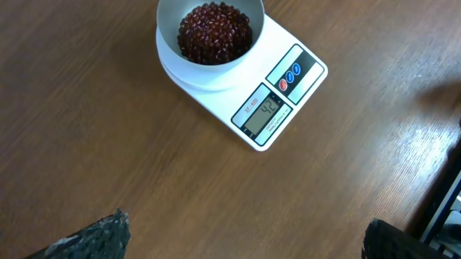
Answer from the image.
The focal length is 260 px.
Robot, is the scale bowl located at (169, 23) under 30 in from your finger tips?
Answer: Yes.
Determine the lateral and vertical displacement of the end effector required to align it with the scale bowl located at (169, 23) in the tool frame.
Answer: Left: 3.8 in, up: 2.6 in.
